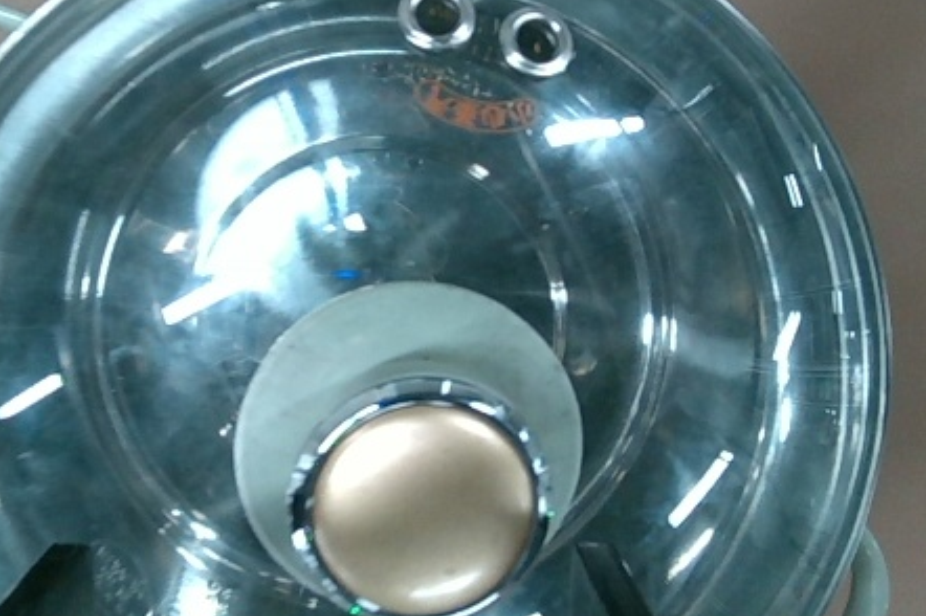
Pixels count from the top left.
Q1. Does the end effector need a leftward or rightward shift to align with the round metal knob at (415, 508)?
A1. Horizontally, the round metal knob at (415, 508) is offset from the gripper to the right.

